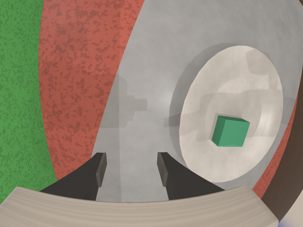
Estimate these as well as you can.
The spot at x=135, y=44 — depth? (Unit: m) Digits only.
0.163
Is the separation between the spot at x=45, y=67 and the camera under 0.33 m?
yes
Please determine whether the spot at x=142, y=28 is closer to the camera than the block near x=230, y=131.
yes
